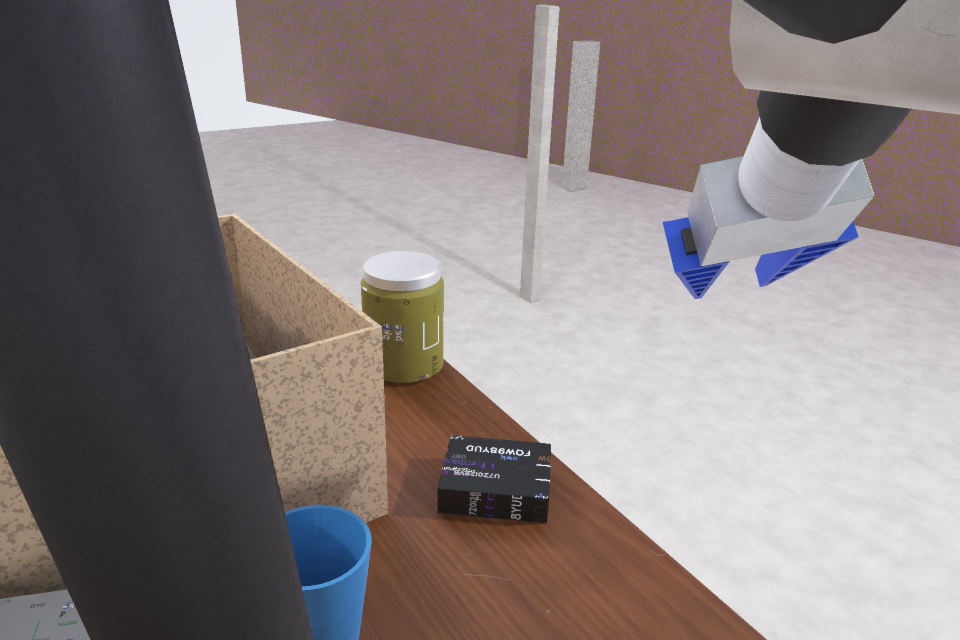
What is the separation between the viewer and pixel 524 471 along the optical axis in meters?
0.622

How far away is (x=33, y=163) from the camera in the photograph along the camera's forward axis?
11.8cm

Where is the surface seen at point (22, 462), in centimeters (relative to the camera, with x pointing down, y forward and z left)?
(2.8, 15.0, 9.1)

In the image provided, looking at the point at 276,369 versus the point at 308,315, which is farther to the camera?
the point at 308,315

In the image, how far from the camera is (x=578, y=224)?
133.50 inches

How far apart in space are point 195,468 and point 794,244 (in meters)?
0.351

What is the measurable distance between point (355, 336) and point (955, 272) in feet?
10.390

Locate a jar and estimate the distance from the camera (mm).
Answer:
(406, 313), 749 mm

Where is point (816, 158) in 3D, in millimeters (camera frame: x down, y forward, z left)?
(-63, 291, -131)

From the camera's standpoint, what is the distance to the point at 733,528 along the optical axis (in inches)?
63.18

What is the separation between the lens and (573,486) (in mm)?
647

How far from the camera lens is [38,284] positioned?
12.6cm

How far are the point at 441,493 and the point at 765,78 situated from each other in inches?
17.12

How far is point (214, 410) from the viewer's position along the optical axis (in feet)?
0.516

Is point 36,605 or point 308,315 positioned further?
point 308,315

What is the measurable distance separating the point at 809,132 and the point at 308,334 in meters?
0.467

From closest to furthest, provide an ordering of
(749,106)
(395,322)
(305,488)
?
1. (305,488)
2. (395,322)
3. (749,106)

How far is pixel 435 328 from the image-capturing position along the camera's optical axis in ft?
2.547
